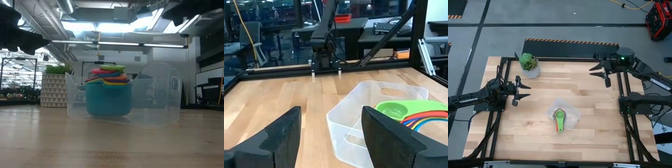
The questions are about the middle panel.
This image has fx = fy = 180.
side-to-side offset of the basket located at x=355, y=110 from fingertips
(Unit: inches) right: 3 inches
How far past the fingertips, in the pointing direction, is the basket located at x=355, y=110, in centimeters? 27 centimeters
